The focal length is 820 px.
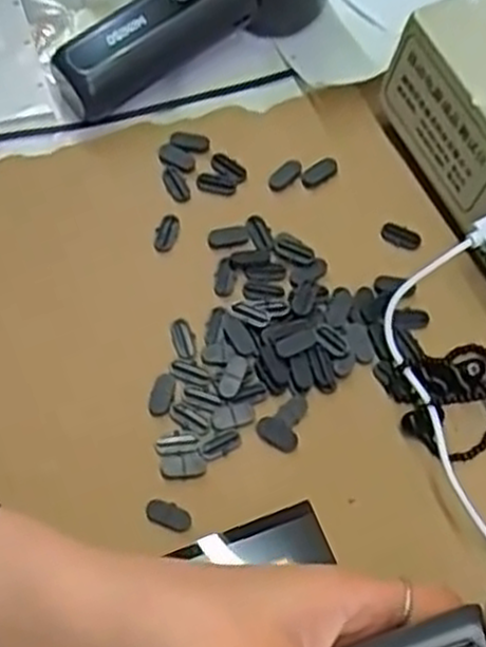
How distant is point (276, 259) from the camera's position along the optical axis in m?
0.404

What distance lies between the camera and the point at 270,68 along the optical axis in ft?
1.485

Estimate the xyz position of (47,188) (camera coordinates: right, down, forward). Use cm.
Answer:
(-9.6, -6.4, 40.7)

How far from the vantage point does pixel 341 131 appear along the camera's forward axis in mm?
430

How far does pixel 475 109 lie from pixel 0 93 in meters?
0.229

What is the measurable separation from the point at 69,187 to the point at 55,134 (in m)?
0.039

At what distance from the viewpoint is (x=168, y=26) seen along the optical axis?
0.428 m

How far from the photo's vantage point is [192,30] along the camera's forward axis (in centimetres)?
43.6

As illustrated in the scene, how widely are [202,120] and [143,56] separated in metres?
0.042

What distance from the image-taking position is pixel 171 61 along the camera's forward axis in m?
0.439

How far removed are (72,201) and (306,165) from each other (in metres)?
0.117

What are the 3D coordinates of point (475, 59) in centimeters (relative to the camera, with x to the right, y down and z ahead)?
(10.0, -11.2, 38.9)

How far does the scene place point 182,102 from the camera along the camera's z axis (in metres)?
0.444

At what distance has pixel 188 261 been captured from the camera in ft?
1.326

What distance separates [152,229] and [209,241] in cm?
2.8

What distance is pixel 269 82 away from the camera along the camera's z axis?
45.3 centimetres

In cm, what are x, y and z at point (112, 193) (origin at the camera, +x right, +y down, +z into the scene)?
(-6.4, -6.1, 41.0)
